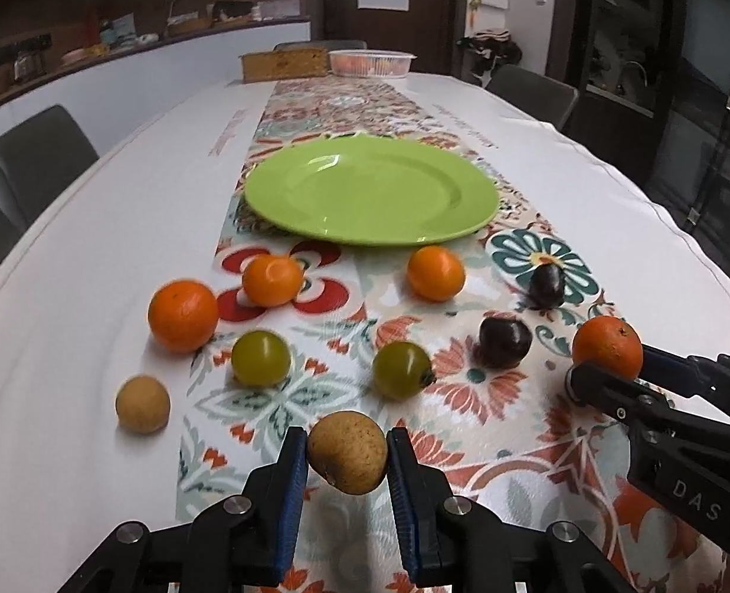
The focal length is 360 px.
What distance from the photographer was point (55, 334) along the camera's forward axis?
18.8 centimetres

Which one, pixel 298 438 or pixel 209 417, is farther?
pixel 209 417

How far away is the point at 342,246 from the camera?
25.7 cm

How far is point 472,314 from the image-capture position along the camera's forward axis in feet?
0.69

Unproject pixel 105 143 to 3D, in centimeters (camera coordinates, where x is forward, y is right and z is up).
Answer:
(108.6, -101.1, 66.1)

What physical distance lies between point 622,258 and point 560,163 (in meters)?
0.25

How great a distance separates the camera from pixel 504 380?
0.578 feet

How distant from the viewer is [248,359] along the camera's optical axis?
0.16m

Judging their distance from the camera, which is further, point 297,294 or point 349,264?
point 349,264

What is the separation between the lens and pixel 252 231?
0.27 meters

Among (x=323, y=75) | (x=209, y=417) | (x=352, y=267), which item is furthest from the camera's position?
(x=323, y=75)

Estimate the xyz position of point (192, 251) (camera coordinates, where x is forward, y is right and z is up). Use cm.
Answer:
(25.5, -13.0, 3.8)

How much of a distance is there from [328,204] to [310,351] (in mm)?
150

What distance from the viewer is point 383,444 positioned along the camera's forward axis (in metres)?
0.11

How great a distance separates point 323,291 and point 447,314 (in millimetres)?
76

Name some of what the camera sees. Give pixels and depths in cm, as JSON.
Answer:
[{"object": "plastic basket", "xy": [372, 63], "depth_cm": 92.1}, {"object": "brown box", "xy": [283, 66], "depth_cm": 90.8}, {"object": "small tan round fruit", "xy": [348, 459], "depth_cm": 9.9}, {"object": "empty green plate", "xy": [372, 190], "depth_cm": 31.6}]

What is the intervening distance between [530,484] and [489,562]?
9.8cm

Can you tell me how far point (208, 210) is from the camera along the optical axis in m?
0.30
